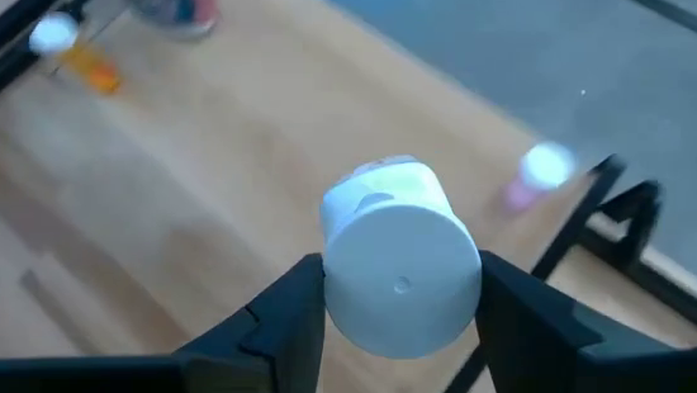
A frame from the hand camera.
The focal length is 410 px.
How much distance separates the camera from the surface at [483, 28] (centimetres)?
149.9cm
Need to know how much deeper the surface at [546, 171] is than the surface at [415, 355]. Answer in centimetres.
12.7cm
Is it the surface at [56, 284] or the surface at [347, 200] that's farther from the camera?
The surface at [56, 284]
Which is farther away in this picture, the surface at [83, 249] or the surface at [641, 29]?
The surface at [641, 29]
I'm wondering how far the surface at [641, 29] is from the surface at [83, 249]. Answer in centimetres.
179.9cm
